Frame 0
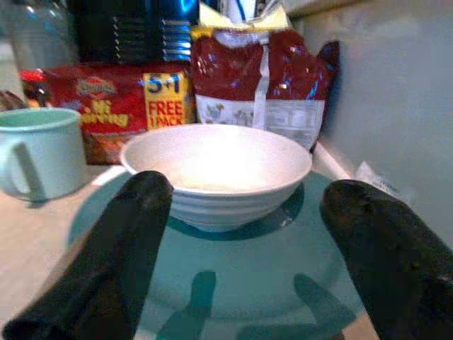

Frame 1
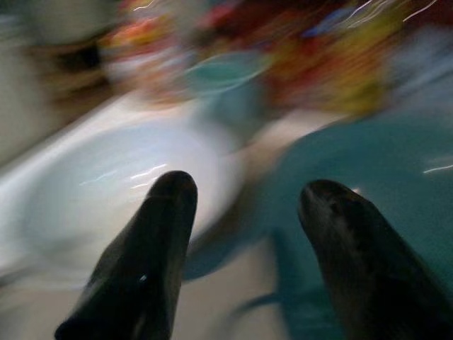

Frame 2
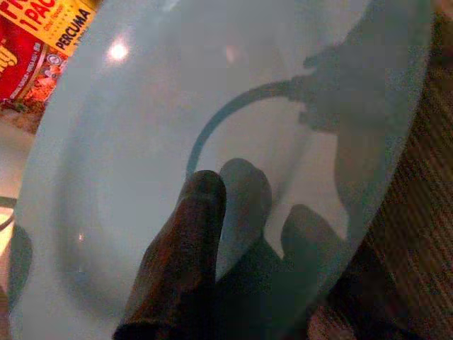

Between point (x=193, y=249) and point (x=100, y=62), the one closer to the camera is point (x=193, y=249).
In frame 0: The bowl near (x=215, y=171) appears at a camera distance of 31.2 centimetres.
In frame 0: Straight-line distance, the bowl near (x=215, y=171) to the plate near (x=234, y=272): 13.7 centimetres.
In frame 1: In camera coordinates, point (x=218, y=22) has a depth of 34.8 centimetres.
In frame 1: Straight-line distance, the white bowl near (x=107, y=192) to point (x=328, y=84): 24.9 centimetres.
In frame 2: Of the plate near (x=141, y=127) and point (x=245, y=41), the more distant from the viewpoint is the plate near (x=141, y=127).
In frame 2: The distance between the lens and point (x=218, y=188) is 8.7 centimetres.
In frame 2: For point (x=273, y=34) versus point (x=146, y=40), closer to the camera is point (x=273, y=34).
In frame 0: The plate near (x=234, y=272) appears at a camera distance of 19.4 centimetres.
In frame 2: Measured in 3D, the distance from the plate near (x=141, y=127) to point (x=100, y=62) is 7.1 centimetres.
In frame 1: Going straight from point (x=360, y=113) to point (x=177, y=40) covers 26.5 centimetres.
